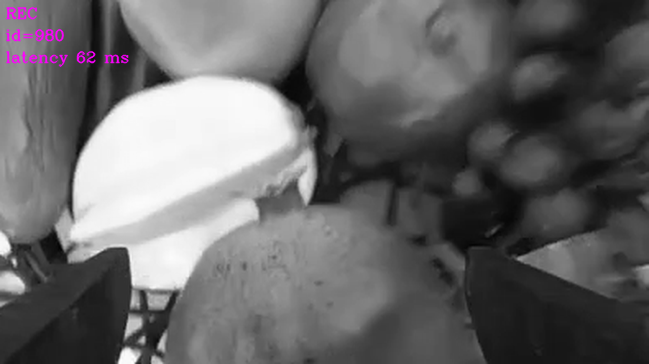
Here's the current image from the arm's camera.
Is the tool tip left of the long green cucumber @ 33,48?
No

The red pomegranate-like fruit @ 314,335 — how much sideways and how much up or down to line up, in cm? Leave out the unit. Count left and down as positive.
-0.2, 1.4

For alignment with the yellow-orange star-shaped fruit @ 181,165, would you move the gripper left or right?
left

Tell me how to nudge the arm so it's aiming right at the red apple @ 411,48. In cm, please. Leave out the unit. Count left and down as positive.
-3.4, -3.7

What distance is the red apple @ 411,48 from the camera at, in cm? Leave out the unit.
14.9

